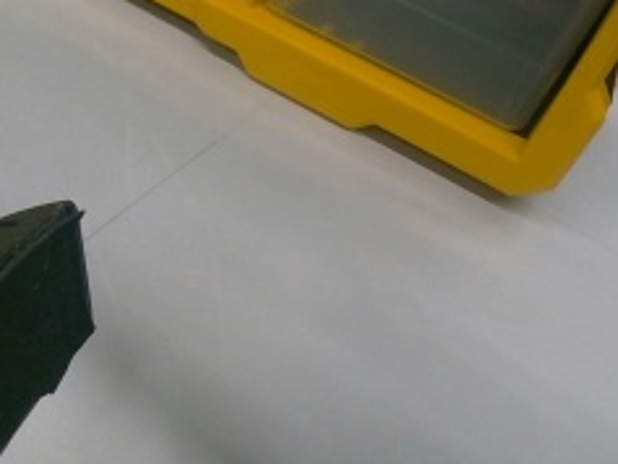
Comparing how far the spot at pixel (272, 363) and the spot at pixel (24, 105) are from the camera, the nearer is the spot at pixel (272, 363).
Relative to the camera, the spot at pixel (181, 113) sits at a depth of two hundred eight millimetres.
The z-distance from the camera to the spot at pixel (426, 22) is one hundred ninety-five millimetres.
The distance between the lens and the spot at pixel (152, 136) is one hundred ninety-five millimetres.
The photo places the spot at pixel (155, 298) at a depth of one hundred fifty-three millimetres.
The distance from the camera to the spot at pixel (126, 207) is one hundred seventy-two millimetres.
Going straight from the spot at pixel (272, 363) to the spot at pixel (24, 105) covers one hundred twenty-three millimetres.
